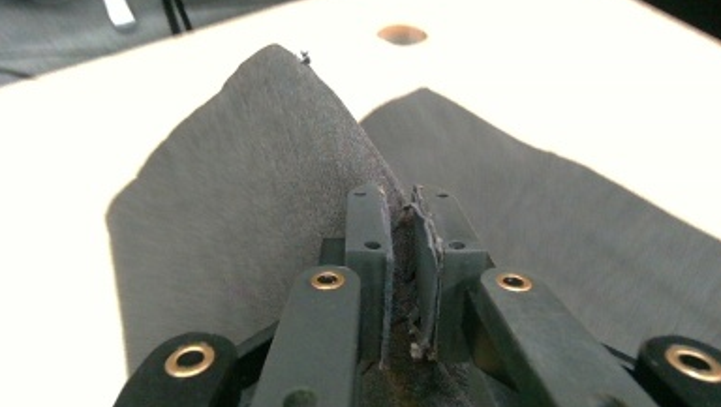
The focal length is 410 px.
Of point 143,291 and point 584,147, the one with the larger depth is point 584,147.
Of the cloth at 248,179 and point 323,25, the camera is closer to the cloth at 248,179.
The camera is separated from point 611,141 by 29.1 cm.
